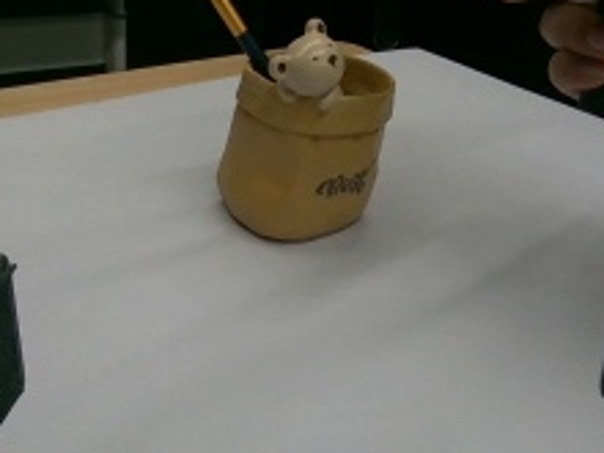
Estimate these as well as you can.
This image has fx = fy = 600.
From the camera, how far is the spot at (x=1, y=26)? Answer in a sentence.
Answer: It's roughly 60.7 inches from the lens.
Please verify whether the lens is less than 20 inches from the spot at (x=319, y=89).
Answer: yep
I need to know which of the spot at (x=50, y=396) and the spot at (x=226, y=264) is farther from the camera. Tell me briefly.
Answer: Farther: the spot at (x=226, y=264)
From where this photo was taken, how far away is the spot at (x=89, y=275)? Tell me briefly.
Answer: Depth: 10.3 inches.
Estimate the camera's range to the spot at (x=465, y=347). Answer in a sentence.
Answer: The spot at (x=465, y=347) sits about 10.4 inches away.
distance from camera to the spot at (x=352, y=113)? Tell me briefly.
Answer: Approximately 11.1 inches.
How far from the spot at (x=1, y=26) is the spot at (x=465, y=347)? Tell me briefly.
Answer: ~65.2 inches
